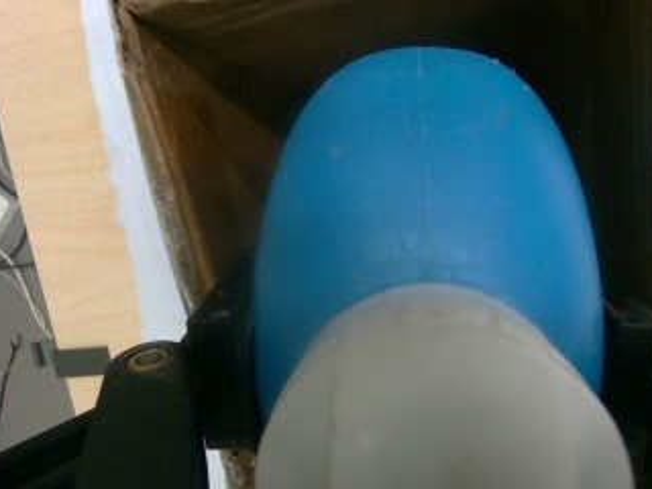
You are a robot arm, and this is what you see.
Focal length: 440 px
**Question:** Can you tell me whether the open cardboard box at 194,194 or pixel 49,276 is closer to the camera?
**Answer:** Out of the open cardboard box at 194,194 and pixel 49,276, closest to the camera is the open cardboard box at 194,194.

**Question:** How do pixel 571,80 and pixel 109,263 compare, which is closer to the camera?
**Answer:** Of the two, pixel 571,80 and pixel 109,263, the one nearest the camera is pixel 571,80.

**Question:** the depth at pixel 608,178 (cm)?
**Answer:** In this image, the depth of pixel 608,178 is roughly 7.9 centimetres.

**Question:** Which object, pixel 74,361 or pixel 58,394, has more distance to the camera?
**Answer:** In terms of distance to the camera, between pixel 74,361 and pixel 58,394 the larger belongs to pixel 58,394.

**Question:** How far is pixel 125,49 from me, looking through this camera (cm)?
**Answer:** The z-distance from the camera to pixel 125,49 is 8.6 centimetres.

